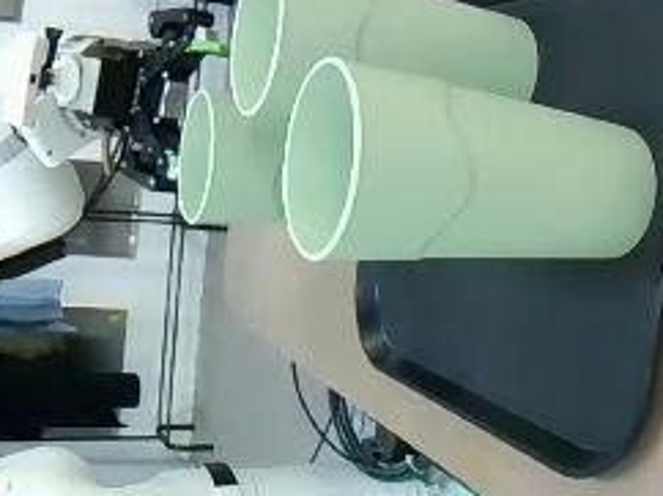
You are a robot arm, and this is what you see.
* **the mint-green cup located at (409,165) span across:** 7 centimeters
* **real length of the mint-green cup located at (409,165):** 17 centimeters
